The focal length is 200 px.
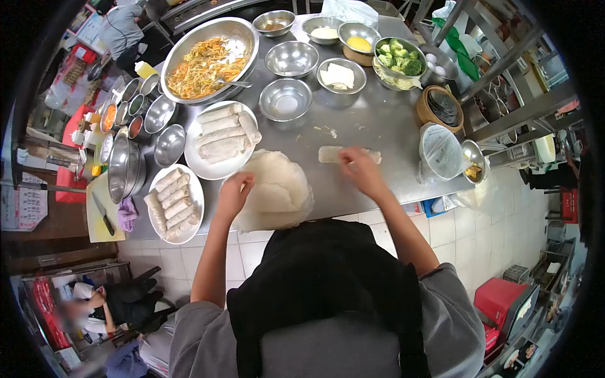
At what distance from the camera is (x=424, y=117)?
491 millimetres

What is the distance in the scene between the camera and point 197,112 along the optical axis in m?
0.591

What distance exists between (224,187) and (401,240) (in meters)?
0.400

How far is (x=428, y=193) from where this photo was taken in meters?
0.508

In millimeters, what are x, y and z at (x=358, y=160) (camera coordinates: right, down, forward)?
(131, -77, 395)

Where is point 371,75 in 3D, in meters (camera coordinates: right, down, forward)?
(0.283, -0.460, 0.595)

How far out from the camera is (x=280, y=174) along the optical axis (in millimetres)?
541

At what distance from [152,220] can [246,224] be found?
1.136 feet

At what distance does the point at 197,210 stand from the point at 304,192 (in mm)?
334

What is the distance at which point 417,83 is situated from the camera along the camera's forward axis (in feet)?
1.500

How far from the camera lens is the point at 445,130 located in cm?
45.4

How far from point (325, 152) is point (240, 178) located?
0.234 meters

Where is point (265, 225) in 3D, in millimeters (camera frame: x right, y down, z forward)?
(-89, 83, 546)

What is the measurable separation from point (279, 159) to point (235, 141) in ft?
0.435

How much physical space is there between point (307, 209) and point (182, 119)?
0.575 m

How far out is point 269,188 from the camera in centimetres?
53.9

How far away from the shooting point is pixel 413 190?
1.675ft

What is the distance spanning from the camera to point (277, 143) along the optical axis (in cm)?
57.2
